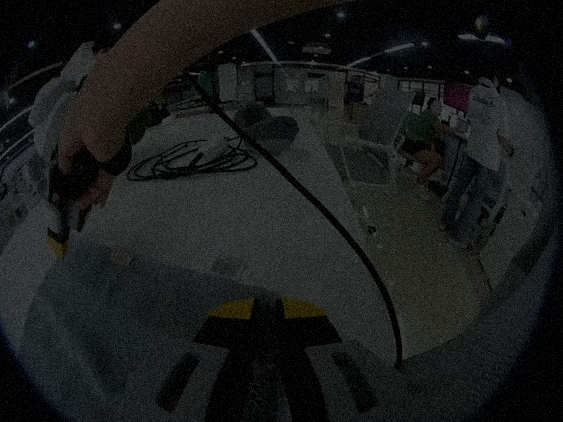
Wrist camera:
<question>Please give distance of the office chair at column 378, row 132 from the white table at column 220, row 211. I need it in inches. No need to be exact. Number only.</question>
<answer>44</answer>
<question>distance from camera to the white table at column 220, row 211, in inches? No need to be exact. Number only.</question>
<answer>9</answer>
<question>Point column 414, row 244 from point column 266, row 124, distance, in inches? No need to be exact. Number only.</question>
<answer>59</answer>
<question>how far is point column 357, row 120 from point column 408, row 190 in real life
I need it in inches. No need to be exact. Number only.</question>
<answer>137</answer>
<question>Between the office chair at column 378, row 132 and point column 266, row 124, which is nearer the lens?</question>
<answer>point column 266, row 124</answer>
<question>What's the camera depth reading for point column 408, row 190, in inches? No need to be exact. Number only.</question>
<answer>74</answer>
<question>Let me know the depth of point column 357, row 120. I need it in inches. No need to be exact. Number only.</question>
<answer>174</answer>
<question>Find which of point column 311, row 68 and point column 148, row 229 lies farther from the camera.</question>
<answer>point column 311, row 68</answer>
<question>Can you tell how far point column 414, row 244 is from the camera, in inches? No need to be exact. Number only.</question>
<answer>47</answer>
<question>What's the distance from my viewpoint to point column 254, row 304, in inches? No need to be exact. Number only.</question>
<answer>4</answer>
